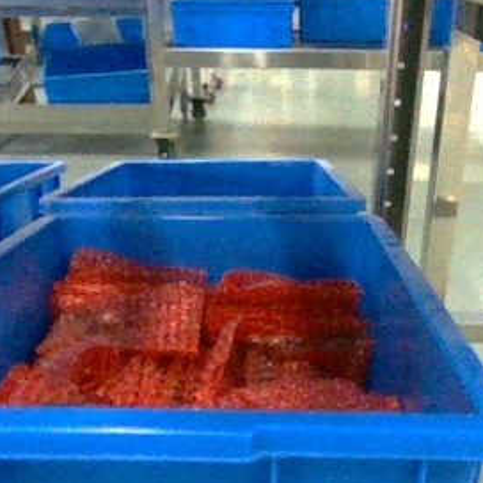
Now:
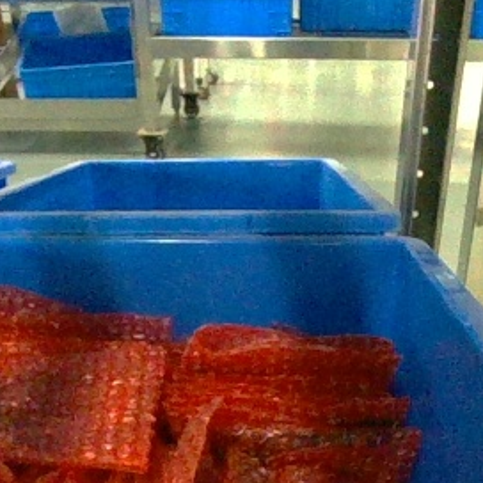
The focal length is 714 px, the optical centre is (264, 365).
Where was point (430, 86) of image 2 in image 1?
[397, 103]
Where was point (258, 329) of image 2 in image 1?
[266, 274]
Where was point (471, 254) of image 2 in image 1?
[430, 239]
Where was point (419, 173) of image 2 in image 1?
[390, 171]
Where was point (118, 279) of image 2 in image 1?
[167, 245]
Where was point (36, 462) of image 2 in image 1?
[127, 350]
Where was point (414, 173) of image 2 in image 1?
[385, 171]
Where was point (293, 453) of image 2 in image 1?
[290, 353]
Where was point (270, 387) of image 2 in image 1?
[275, 311]
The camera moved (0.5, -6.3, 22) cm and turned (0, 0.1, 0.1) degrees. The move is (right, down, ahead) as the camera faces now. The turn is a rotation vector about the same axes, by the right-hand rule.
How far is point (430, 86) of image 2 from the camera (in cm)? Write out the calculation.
Same point in image 1: (397, 103)
Lens distortion: small
Without the rotation = (397, 103) rotated by (0, -0.1, -0.1) degrees = (395, 103)
Disparity in x = 395 − 430 = -35 px
Pixels from centre = 395 − 264 = 131 px
Depth = (focal length × move right − pixels from centre × move ahead) ÷ disparity = (714 × 0.5 − 131 × 22) ÷ (-35) = (357 − 2882) ÷ (-35) = -2525 ÷ (-35) = 72.1 cm
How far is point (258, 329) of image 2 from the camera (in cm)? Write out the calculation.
Same point in image 1: (266, 274)
Lens distortion: small
Without the rotation = (266, 274) rotated by (0, -0.1, -0.1) degrees = (265, 274)
Disparity in y = 274 − 329 = -55 px
Pixels from centre = 274 − 365 = -91 px
Depth = (focal length × move down − pixels from centre × move ahead) ÷ disparity = (714 × (-6.3) − (-91) × 22) ÷ (-55) = (-4498.2 − (-2002)) ÷ (-55) = -2496.2 ÷ (-55) = 45.4 cm
